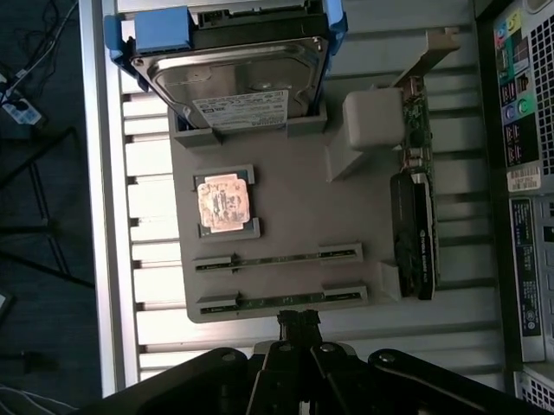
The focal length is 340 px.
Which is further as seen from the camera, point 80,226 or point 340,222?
point 80,226

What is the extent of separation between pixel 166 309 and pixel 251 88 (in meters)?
0.221

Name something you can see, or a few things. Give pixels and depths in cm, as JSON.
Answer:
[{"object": "upright expansion card", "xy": [414, 233], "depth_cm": 23.8}, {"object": "hard drive", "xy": [233, 73], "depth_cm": 18.5}, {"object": "square silver processor", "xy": [224, 202], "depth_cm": 29.8}]

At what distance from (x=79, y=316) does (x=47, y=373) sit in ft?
0.787

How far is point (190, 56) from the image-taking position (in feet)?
0.553

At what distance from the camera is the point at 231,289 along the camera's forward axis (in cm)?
31.1

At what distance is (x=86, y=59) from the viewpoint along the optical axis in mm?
327

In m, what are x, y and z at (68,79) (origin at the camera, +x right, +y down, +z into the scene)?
(-0.738, -0.470, 1.200)

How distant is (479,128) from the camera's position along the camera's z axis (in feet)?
1.028

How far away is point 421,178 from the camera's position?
238 mm

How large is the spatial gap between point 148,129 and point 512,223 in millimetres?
342

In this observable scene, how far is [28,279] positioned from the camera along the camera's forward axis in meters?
1.196

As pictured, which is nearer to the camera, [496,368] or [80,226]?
[496,368]

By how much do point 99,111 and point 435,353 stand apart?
0.391 m

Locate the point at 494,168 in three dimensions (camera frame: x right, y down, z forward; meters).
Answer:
(0.192, -0.038, 0.296)

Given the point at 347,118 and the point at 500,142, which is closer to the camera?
the point at 347,118

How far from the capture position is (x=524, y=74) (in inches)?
10.44

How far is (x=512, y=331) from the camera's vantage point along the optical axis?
0.960 feet
